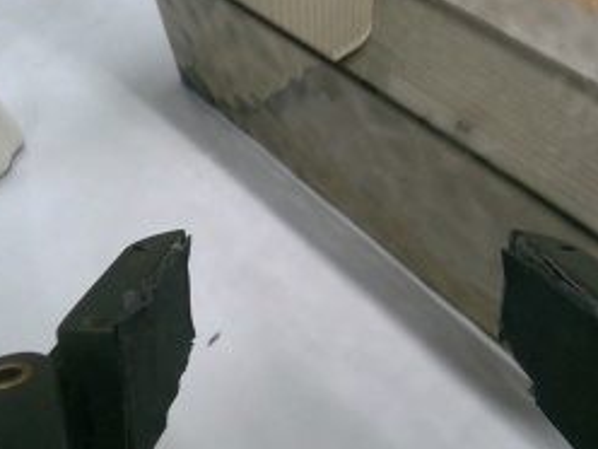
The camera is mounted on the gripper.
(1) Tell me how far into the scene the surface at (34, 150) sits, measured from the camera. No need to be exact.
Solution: The surface at (34, 150) sits about 25 cm away.
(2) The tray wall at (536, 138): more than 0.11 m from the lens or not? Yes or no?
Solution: Yes
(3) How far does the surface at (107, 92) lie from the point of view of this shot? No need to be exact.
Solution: It's 27 cm away.
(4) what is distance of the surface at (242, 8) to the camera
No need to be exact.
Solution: About 18 cm.
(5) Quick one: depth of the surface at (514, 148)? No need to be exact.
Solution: That's 24 cm.
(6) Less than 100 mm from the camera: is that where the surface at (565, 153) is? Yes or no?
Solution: No
